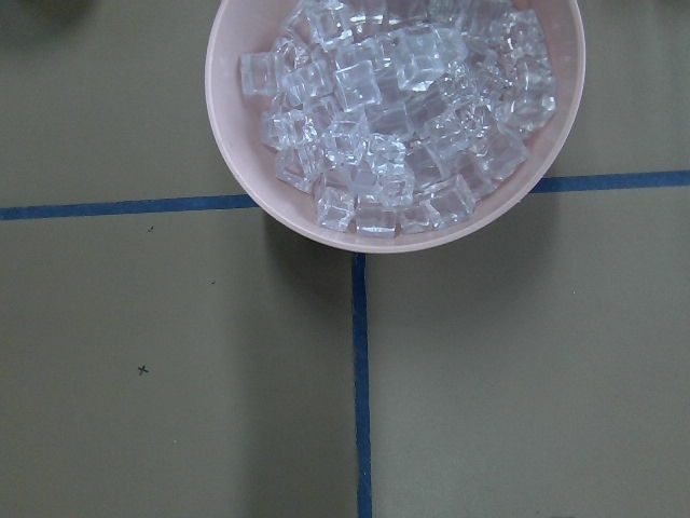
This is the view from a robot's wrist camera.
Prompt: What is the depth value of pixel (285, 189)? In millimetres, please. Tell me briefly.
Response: It's about 311 mm away.

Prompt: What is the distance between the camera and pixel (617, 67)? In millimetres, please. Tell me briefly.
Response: Pixel (617, 67) sits about 343 mm away.

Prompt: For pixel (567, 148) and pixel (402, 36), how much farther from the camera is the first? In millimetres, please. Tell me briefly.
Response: The gap is 46 mm.

